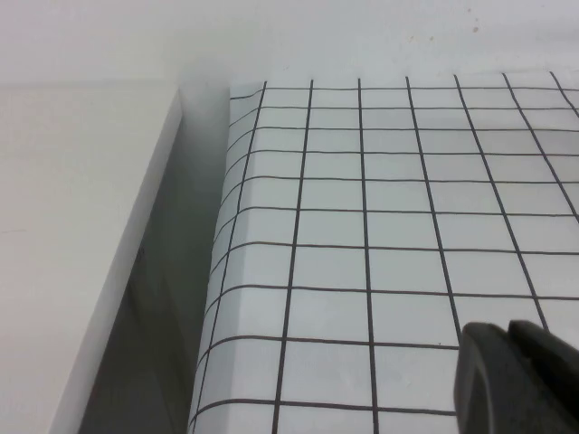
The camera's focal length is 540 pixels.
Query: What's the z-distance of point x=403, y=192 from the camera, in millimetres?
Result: That's 415 millimetres.
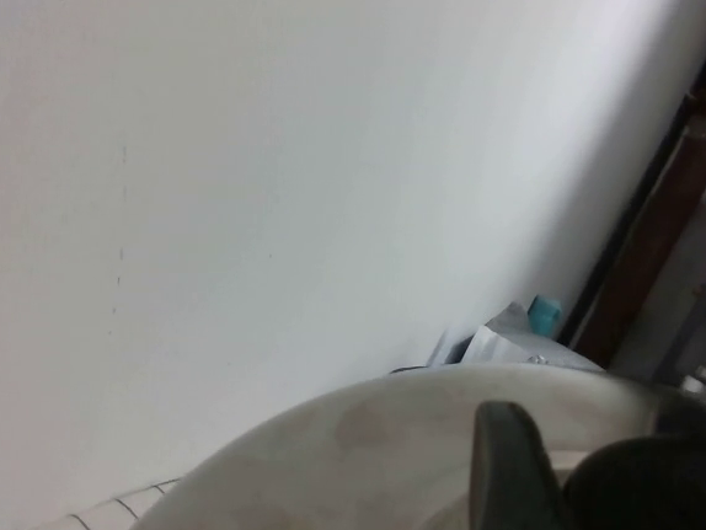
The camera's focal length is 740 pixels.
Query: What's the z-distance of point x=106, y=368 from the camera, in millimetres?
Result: That's 474 millimetres.
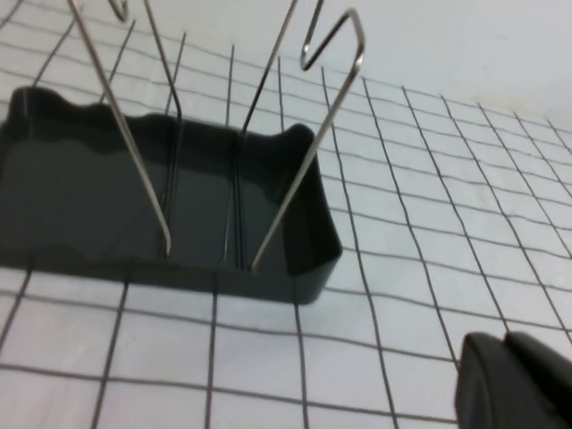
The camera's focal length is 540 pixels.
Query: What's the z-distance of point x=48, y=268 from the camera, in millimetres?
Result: That's 278 millimetres.
